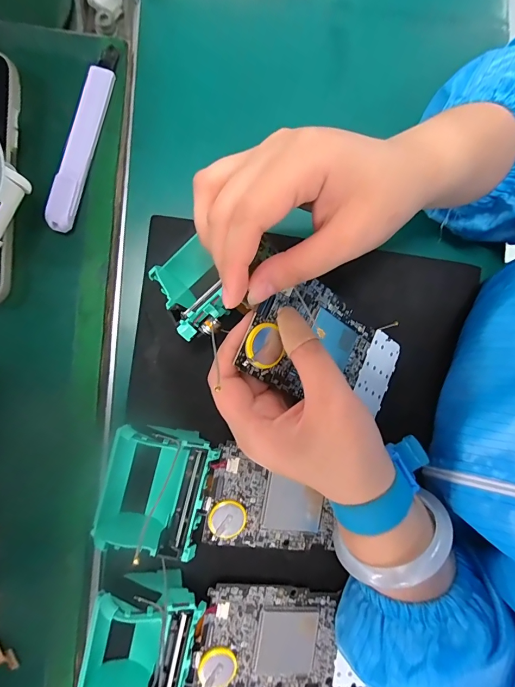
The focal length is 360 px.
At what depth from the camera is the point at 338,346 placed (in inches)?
8.82

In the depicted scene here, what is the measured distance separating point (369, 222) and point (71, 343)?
19.5 cm

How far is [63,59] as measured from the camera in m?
0.243

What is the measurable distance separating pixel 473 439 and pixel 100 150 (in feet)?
0.960

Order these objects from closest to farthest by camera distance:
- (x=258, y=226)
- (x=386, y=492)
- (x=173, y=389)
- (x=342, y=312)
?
(x=258, y=226)
(x=386, y=492)
(x=342, y=312)
(x=173, y=389)

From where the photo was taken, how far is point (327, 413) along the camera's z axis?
0.581 feet

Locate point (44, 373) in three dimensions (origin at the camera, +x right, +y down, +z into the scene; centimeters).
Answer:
(-13.7, 1.9, 23.2)

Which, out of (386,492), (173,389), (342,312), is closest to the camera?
(386,492)

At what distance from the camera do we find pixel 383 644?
0.199 meters

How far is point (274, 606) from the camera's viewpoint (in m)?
0.235

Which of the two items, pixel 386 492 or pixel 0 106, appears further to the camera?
pixel 0 106

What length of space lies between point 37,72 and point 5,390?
212mm

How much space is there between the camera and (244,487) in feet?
0.775

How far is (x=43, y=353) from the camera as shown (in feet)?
0.764

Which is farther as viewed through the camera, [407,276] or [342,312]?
[407,276]

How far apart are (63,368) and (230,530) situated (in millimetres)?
150

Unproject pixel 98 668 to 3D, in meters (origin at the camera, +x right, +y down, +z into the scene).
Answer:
(-0.099, 0.203, 0.224)

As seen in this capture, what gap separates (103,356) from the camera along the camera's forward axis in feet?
0.785

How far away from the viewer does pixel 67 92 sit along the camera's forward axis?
0.244 m

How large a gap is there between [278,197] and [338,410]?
103 millimetres

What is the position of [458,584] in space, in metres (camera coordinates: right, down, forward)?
(0.114, 0.137, 0.205)

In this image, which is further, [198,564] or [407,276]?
[407,276]

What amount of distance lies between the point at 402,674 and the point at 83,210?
321 mm
